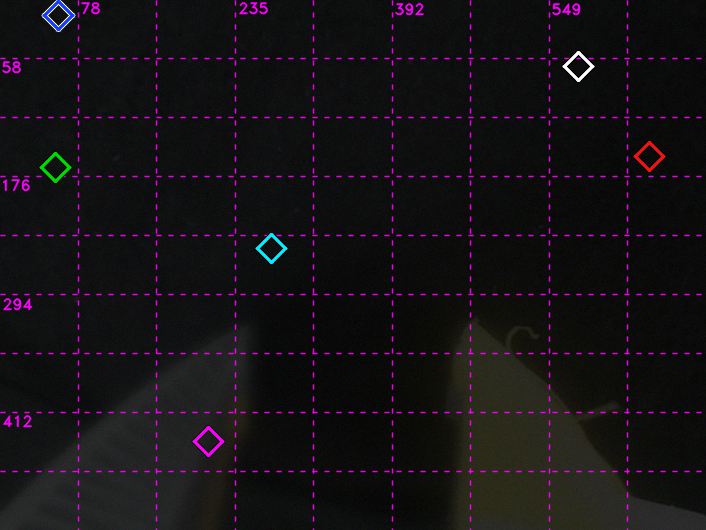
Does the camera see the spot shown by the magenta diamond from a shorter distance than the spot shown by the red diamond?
Yep.

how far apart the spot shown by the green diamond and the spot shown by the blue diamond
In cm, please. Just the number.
2.6

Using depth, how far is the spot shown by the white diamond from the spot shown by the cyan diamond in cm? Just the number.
6.4

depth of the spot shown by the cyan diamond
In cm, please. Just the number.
12.1

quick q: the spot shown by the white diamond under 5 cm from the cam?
Nope.

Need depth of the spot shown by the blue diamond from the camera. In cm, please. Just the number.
10.7

